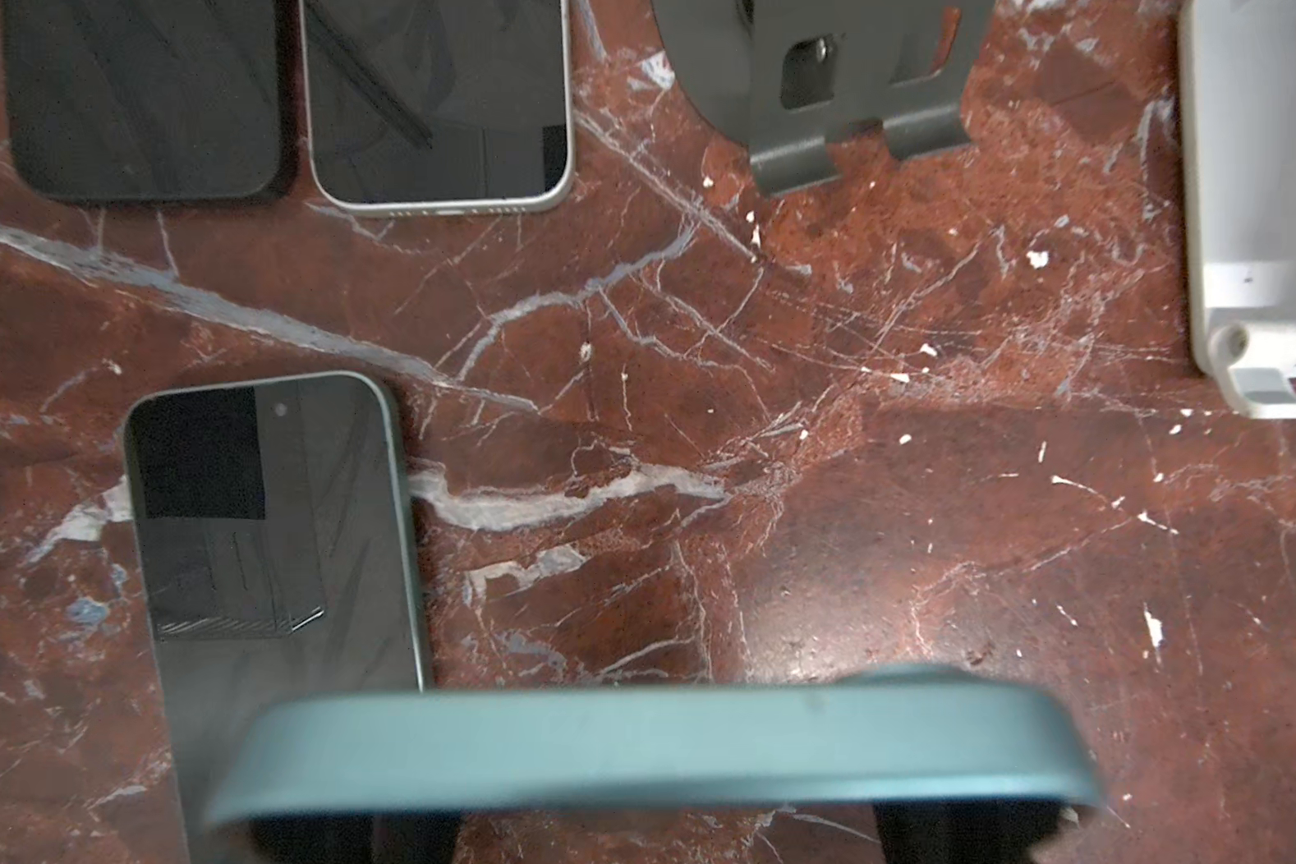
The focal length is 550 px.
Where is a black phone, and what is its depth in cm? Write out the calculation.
Pixel: (268, 482)
Edge pixels: (158, 669), (423, 628)
Span in pixels = sqrt((423 - 158)^2 + (669 - 628)^2) = 268 px
True span ≈ 7.3 cm
Distance = focal length * true span / span in pixels = 550 * 7.3 / 268 = 15.0 cm
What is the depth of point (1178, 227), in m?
0.166
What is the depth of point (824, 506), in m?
0.165
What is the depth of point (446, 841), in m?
0.070
